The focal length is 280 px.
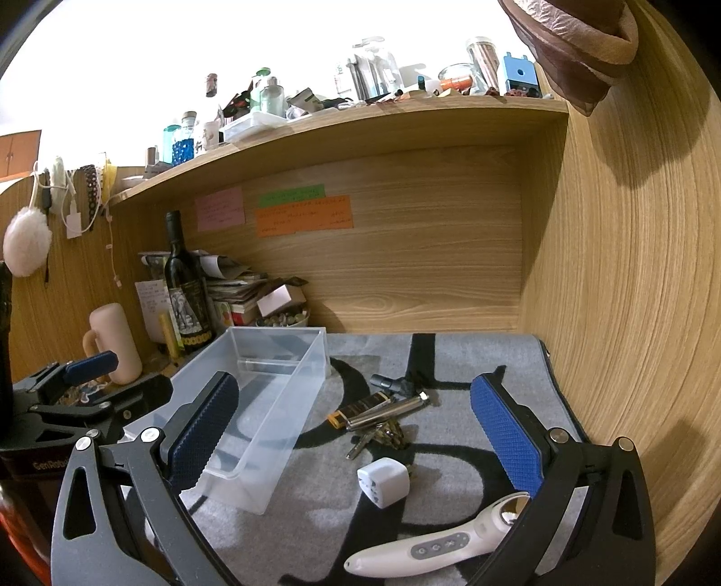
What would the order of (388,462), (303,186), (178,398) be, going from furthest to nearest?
1. (303,186)
2. (178,398)
3. (388,462)

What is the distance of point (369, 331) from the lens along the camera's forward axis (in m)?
0.572

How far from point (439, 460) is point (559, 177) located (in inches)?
14.09

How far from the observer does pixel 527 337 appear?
0.373m

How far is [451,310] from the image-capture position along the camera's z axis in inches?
20.34

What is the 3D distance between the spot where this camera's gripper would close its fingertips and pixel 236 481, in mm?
132

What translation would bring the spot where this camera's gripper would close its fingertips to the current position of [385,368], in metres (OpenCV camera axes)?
(0.046, 0.069, 0.281)

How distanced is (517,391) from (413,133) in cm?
37.3

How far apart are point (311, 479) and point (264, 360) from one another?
23.2 cm

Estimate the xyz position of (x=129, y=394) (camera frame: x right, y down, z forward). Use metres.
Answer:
(-0.117, 0.050, 0.104)

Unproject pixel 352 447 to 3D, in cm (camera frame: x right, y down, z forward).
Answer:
(-0.1, 15.9, 26.8)

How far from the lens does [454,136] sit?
340 millimetres

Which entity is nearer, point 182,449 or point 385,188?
point 182,449

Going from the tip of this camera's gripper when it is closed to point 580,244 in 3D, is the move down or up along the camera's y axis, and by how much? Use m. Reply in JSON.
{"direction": "up", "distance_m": 0.098}

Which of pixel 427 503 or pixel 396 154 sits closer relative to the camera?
pixel 427 503

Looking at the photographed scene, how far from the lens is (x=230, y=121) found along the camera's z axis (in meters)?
0.421

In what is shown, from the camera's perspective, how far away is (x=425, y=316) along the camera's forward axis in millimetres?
533

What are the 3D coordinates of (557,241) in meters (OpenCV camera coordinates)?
(0.272, -0.076, 0.294)

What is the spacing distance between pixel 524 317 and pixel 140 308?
0.800m

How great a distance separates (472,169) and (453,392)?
14.61 inches

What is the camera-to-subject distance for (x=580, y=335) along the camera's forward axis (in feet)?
0.785

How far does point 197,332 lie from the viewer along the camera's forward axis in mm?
448

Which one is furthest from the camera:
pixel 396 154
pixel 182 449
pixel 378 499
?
pixel 396 154

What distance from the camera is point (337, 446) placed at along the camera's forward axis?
10.66 inches

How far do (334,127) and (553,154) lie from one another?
28.0 cm

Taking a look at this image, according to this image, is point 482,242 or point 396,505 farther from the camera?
point 482,242

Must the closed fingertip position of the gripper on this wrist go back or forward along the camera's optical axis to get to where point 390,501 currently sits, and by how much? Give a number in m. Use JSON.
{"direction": "forward", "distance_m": 0.058}
